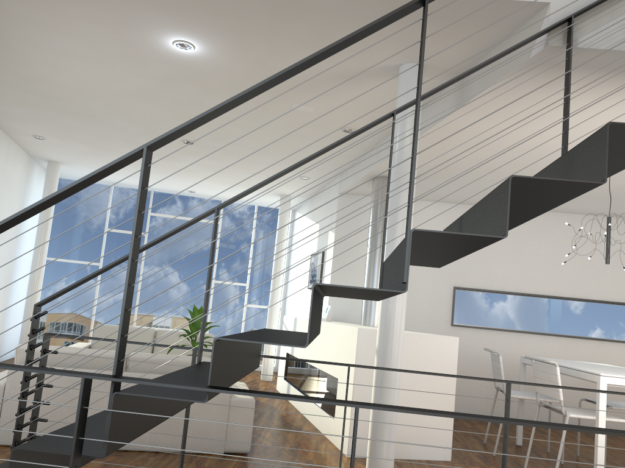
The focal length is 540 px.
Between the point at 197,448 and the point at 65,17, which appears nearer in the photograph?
the point at 65,17

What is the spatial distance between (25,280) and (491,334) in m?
5.57

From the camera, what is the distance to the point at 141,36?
3.13 metres

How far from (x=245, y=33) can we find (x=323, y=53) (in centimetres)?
166

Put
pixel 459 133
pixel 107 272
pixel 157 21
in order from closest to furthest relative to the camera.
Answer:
pixel 157 21
pixel 459 133
pixel 107 272

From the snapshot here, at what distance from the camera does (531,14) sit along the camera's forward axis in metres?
2.54

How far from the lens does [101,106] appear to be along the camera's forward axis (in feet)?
14.5

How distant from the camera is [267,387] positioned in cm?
629

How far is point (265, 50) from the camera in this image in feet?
10.4

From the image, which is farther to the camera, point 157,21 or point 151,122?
point 151,122

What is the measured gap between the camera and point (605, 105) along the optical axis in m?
2.97

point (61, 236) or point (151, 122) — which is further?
point (61, 236)

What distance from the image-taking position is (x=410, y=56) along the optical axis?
121 inches

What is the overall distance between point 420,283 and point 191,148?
271cm

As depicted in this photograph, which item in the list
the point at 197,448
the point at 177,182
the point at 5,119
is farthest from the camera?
the point at 177,182

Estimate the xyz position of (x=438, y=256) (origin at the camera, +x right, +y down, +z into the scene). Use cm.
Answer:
(45, 3, 192)

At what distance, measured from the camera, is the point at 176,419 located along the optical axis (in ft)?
10.7

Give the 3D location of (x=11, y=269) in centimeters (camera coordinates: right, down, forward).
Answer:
(-344, 25, 618)

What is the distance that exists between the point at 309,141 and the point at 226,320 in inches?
151

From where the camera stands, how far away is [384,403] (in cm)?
291

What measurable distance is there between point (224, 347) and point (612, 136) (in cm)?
125

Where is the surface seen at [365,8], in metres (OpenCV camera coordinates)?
(0.26, -1.16, 2.63)

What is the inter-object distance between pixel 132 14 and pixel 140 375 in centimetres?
205
